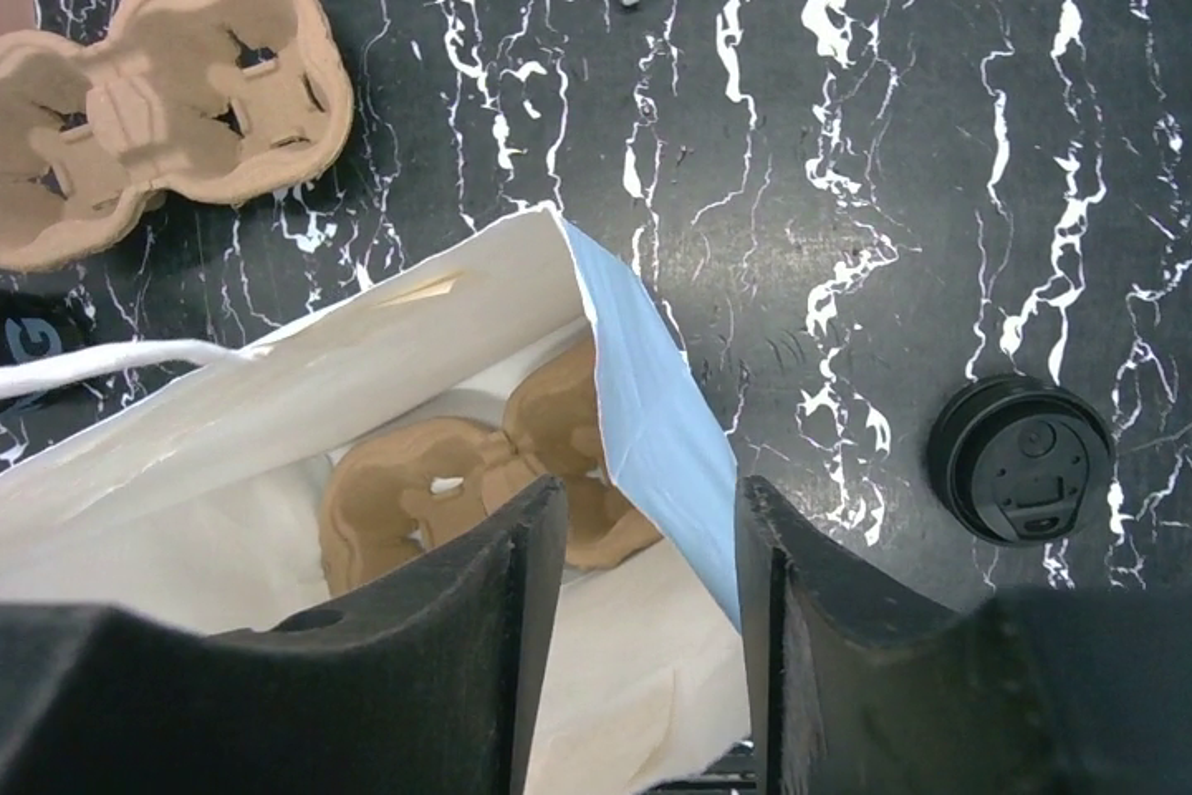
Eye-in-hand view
How much is the width of the black lid at (x=1020, y=438), in cm? -> It's about 8.6 cm across.
What's the distance from my viewpoint to the black lid at (x=1020, y=438), in cm? -> Approximately 36.1 cm.
